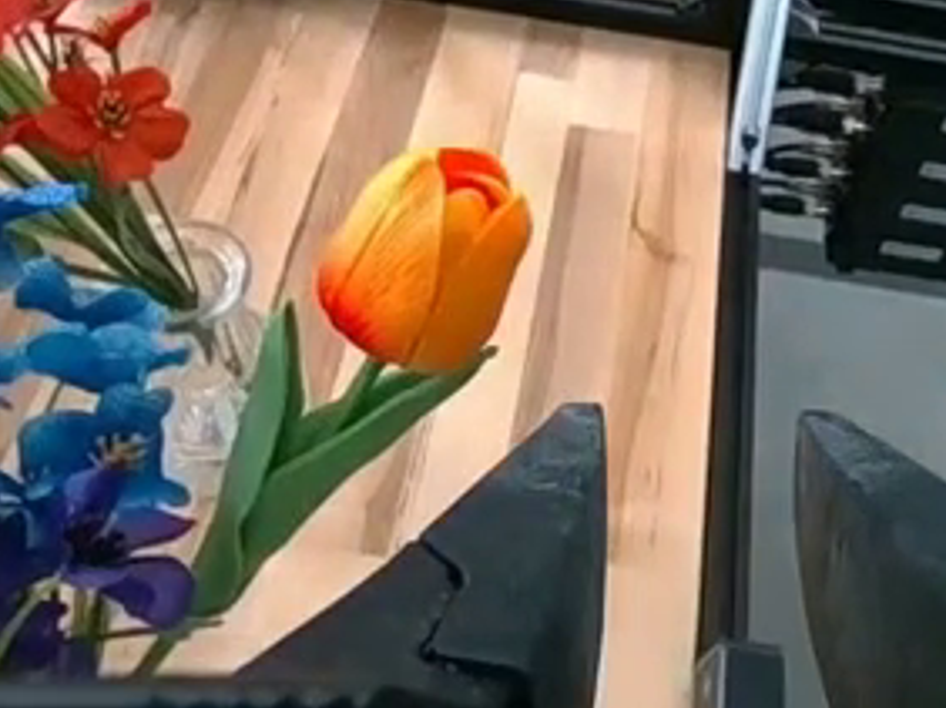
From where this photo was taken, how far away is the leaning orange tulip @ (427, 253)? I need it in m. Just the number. 0.19
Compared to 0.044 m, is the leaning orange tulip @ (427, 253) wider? No.
